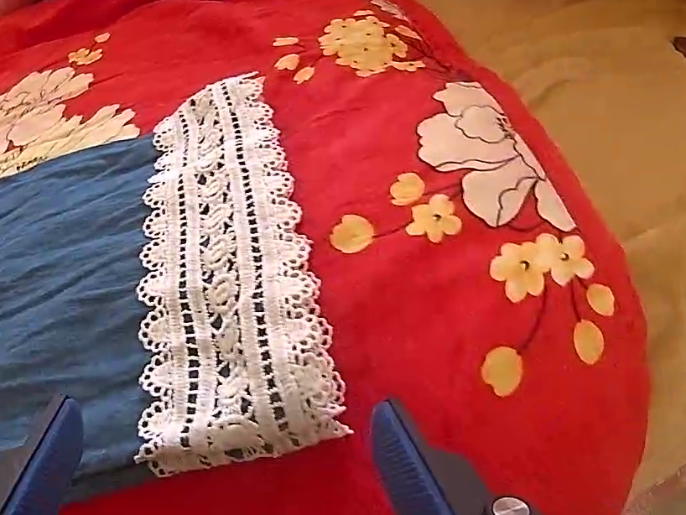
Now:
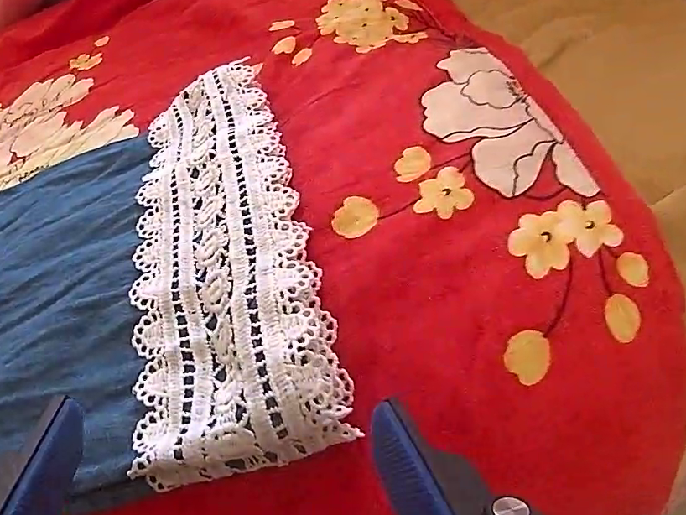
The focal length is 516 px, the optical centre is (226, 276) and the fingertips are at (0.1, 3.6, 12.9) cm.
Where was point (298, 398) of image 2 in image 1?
[300, 395]
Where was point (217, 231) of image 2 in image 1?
[225, 238]
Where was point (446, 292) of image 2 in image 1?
[433, 308]
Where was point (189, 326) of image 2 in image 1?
[194, 324]
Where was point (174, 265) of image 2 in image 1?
[181, 266]
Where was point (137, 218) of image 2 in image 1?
[144, 218]
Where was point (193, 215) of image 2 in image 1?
[200, 220]
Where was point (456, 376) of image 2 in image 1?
[439, 384]
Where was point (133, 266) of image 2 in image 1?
[140, 264]
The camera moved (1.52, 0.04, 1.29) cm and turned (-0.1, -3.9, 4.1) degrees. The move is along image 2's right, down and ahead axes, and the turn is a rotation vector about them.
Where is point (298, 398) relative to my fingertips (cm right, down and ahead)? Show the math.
Match in image 1: (300, 395)
Lens distortion: small
With the camera's turn undone = (300, 395) rotated by (0.1, 3.9, -4.1) degrees = (345, 389)
Disparity in x = 345 − 298 = 47 px
Pixels from centre = 345 − 226 = 119 px
Depth = (focal length × move right − pixels from centre × move ahead) ÷ disparity = (516 × 1.52 − 119 × 1.29) ÷ 47 = (784.32 − 153.51) ÷ 47 = 630.81 ÷ 47 = 13.4 cm
Right of the camera = (x − centre x) × depth ÷ focal length = (298 − 226) × 13.4 ÷ 516 = 1.9 cm
Down from the camera = (y − centre y) × depth ÷ focal length = (398 − 276) × 13.4 ÷ 516 = 3.2 cm
Offset = (right, down, depth) − fingertips = (1.9, 3.2, 13.4) − (0.1, 3.6, 12.9) = (1.8, -0.4, 0.5) cm
If I closed now, would that point be between the fingertips? maybe
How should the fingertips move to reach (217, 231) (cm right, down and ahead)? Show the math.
Match in image 1: (225, 238)
Lens distortion: small
With the camera's turn undone = (225, 238) rotated by (0.1, 3.9, -4.1) degrees = (257, 236)
Disparity in x = 257 − 217 = 40 px
Pixels from centre = 257 − 226 = 31 px
Depth = (focal length × move right − pixels from centre × move ahead) ÷ disparity = (516 × 1.52 − 31 × 1.29) ÷ 40 = (784.32 − 39.99) ÷ 40 = 744.33 ÷ 40 = 18.6 cm
Right of the camera = (x − centre x) × depth ÷ focal length = (217 − 226) × 18.6 ÷ 516 = -0.3 cm
Down from the camera = (y − centre y) × depth ÷ focal length = (231 − 276) × 18.6 ÷ 516 = -1.6 cm
Offset = (right, down, depth) − fingertips = (-0.3, -1.6, 18.6) − (0.1, 3.6, 12.9) = (-0.4, -5.2, 5.7) cm
If I closed now, would that point be between the fingertips? no
